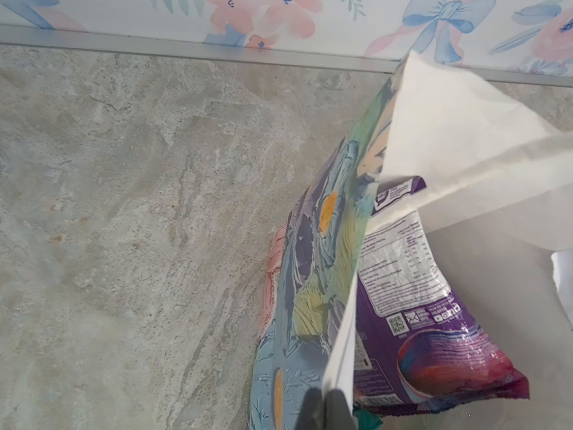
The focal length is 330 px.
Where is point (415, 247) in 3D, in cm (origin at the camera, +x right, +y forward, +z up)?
(6.4, 15.4, -1.5)

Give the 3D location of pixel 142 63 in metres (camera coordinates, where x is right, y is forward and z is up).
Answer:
(-0.160, 0.402, 0.161)

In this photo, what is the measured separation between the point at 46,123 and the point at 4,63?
0.073 metres

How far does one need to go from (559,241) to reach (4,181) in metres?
0.437

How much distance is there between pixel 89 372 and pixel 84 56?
0.303 m

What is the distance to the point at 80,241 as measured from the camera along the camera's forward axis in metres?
0.330

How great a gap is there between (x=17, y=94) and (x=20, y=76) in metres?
0.021

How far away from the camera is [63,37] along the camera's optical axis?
1.293 feet

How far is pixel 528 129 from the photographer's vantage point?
13.9cm

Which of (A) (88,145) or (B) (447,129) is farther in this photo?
(A) (88,145)

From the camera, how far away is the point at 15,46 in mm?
380

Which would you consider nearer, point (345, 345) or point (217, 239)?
point (345, 345)

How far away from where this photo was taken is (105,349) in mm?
307

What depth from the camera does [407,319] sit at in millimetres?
174

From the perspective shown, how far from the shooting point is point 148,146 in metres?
0.372

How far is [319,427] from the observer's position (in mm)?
77

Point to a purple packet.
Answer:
(426, 322)

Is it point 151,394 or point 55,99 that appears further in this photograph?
point 55,99
